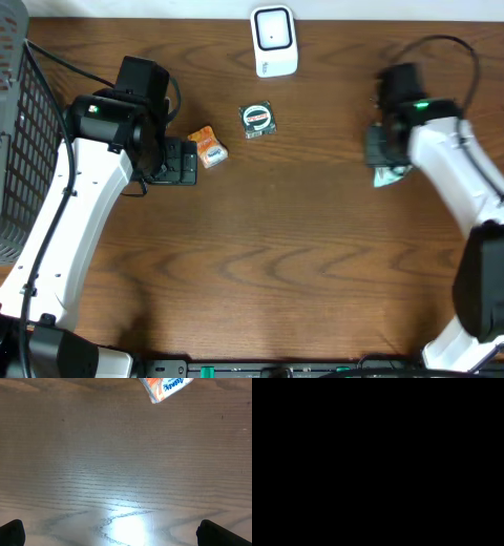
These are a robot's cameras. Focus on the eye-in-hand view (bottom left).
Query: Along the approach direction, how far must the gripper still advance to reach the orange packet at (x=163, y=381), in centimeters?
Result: 16.1 cm
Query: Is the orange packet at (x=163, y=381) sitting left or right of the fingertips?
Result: right
